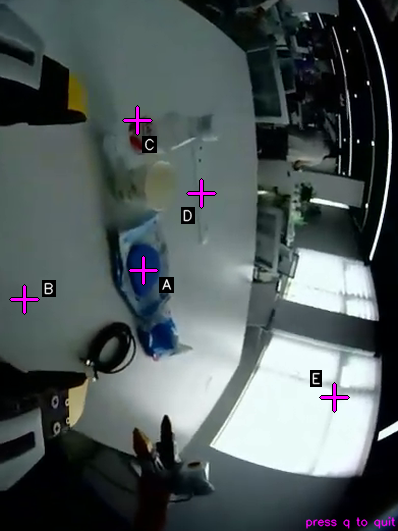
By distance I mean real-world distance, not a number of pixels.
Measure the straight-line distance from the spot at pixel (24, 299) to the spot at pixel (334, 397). 2735 mm
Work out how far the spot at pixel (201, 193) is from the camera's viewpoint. 540 mm
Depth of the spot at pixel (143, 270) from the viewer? 396 mm
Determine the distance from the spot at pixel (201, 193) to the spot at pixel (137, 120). 315 mm
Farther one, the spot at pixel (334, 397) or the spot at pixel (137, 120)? The spot at pixel (334, 397)
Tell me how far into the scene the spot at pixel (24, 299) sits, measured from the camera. 214 mm
